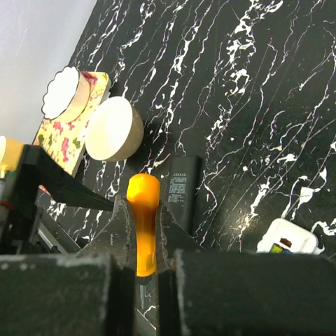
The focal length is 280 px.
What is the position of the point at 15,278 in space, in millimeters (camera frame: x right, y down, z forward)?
(-20, 15, 35)

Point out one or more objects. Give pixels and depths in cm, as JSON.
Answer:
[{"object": "orange stick", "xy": [143, 211], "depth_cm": 13.0}]

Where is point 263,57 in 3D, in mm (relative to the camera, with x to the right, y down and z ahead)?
(137, -158, 398)

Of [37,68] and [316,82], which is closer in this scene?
[316,82]

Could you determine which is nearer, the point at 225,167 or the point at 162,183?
the point at 225,167

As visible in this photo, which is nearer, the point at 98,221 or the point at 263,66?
the point at 263,66

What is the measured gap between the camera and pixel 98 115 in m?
0.497

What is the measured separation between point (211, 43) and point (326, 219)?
324 mm

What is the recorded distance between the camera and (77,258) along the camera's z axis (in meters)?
0.038

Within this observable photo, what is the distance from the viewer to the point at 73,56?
0.737 metres

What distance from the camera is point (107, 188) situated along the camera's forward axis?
1.690 feet

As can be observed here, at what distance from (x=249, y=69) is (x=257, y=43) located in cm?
4.3

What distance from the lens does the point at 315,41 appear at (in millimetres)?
361

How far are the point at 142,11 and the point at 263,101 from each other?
15.21 inches

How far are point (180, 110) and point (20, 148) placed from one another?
0.403 meters

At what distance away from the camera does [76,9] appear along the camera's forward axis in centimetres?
74.5

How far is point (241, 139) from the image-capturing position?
0.385 m

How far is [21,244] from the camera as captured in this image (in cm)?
25.6
